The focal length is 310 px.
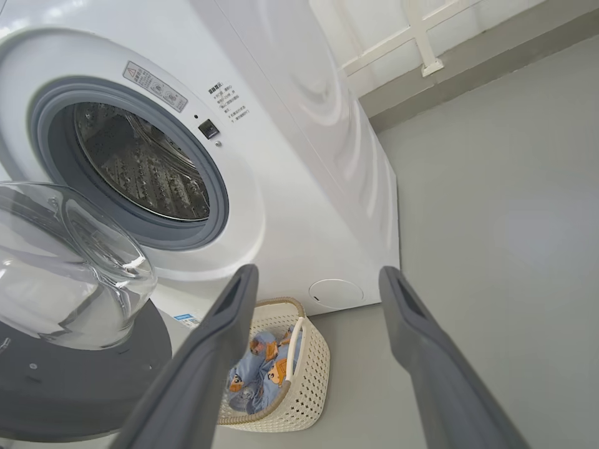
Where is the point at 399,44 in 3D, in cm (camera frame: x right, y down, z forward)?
(34.6, -62.6, 109.9)

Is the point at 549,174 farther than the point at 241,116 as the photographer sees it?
Yes

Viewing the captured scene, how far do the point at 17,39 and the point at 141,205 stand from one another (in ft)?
1.16

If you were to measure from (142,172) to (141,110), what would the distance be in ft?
0.97

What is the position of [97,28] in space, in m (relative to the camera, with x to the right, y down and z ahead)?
(-0.230, -0.223, 0.364)

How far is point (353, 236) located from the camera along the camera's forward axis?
0.50 meters

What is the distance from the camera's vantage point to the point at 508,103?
860 millimetres

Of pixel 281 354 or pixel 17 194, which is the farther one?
pixel 281 354

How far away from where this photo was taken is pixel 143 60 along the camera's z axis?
1.294ft

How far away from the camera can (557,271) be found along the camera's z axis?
48.0cm

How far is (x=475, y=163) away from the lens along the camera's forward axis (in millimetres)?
772

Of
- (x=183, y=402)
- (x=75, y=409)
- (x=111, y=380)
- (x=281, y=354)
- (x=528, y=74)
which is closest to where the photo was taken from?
(x=183, y=402)

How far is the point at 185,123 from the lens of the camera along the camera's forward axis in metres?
0.44

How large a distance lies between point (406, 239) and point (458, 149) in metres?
0.33

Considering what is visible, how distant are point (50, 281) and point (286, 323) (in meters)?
0.43

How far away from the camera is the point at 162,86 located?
0.41 metres

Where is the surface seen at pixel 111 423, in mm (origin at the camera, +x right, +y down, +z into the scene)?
(-210, 222, 325)

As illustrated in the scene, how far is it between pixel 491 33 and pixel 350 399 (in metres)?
1.28

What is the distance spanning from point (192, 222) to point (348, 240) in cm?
35.4

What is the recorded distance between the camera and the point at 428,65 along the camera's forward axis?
1.11m

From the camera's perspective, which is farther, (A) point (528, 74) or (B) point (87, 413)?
(A) point (528, 74)

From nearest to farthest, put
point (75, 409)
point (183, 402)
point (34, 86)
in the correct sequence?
1. point (183, 402)
2. point (75, 409)
3. point (34, 86)

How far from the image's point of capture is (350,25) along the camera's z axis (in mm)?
1170
